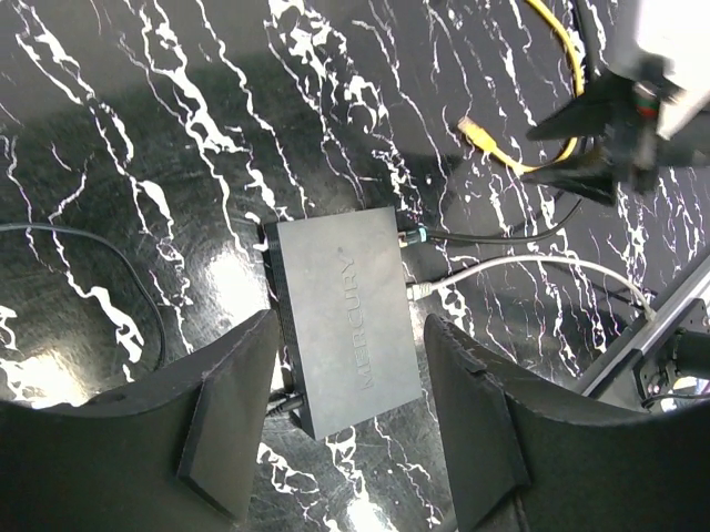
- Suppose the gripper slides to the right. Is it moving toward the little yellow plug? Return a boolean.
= true
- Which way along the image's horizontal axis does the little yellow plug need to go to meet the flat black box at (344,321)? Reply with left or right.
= left
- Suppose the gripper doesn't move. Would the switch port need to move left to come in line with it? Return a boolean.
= true
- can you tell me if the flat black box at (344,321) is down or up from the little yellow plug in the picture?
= down
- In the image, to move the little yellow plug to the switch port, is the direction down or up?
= down
